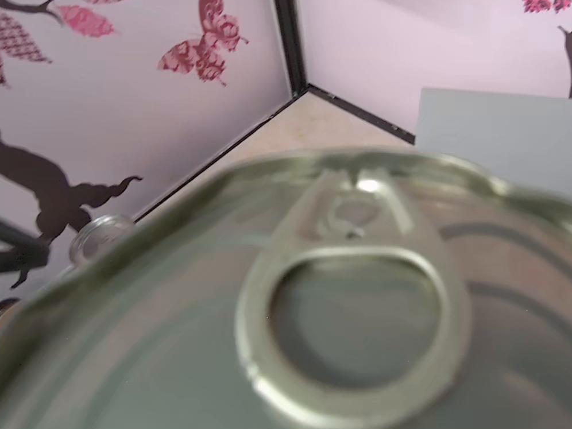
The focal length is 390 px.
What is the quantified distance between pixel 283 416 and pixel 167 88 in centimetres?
73.0

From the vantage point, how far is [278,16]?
832 mm

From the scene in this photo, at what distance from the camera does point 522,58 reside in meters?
0.53

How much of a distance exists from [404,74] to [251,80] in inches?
12.99

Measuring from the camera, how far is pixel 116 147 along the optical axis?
2.428 ft

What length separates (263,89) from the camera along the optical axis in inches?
35.28

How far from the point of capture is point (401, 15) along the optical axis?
2.124ft

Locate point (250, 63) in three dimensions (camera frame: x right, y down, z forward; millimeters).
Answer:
(-64, -295, 845)

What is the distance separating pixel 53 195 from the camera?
0.71 meters

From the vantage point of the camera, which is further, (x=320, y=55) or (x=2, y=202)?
(x=320, y=55)

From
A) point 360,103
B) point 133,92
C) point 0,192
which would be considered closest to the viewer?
point 0,192

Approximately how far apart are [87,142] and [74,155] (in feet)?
0.09

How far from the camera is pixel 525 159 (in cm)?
22.3

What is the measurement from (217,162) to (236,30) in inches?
9.48

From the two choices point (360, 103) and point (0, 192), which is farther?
point (360, 103)

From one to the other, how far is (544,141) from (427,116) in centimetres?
8.0

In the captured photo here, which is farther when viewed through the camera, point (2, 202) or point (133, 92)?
point (133, 92)

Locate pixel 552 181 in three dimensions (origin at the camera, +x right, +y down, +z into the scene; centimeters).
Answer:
(16.3, -2.0, 21.0)

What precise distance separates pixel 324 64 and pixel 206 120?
278mm

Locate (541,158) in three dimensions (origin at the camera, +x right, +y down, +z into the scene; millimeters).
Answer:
(164, -34, 221)

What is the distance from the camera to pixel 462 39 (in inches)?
23.15

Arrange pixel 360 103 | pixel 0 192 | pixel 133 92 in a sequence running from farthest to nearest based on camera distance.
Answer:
1. pixel 360 103
2. pixel 133 92
3. pixel 0 192

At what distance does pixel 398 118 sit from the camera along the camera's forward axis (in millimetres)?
784
